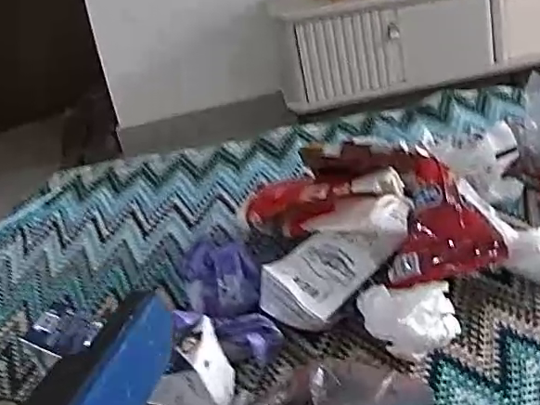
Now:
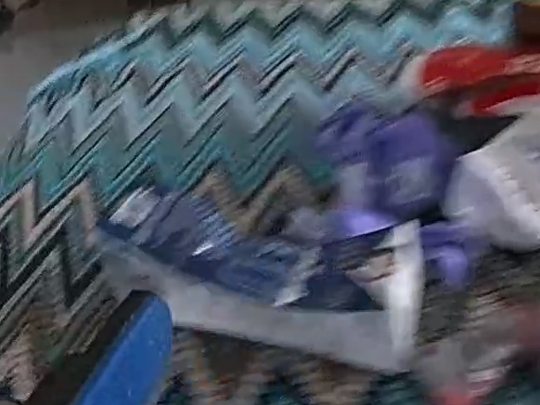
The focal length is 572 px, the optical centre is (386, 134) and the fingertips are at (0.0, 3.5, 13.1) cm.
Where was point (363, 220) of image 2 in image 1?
[189, 318]
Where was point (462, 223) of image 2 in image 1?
[270, 315]
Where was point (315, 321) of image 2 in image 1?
[167, 388]
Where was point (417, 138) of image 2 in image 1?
[232, 258]
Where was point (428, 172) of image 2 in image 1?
[242, 281]
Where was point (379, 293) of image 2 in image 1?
[193, 364]
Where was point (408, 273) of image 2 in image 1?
[208, 350]
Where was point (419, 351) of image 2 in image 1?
[232, 403]
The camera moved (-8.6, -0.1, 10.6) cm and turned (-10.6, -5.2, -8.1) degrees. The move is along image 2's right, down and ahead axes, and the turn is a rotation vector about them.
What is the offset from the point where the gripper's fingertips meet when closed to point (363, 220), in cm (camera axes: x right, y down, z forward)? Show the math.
Match in image 1: (189, 318)
Lens distortion: too large to triangulate
Estimated depth ≈ 23.4 cm
Right of the camera = (x - centre x) * depth / focal length = (363 - 386) * 23.4 / 572 = -0.9 cm
Down from the camera = (y - centre y) * depth / focal length = (220 - 134) * 23.4 / 572 = 3.5 cm
From the fingertips = (right, down, depth) - fingertips = (-0.9, 3.5, 23.4) - (0.0, 3.5, 13.1) = (-0.9, 0.0, 10.3) cm
Would the fingertips close on that exact spot? no
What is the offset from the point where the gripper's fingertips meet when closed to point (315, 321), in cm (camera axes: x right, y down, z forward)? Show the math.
Match in image 1: (167, 388)
Lens distortion: too large to triangulate
Estimated depth ≈ 19.3 cm
Right of the camera ≈ -2.5 cm
Down from the camera ≈ 6.6 cm
From the fingertips = (right, down, depth) - fingertips = (-2.5, 6.6, 19.3) - (0.0, 3.5, 13.1) = (-2.5, 3.1, 6.2) cm
Would the fingertips close on that exact spot? no
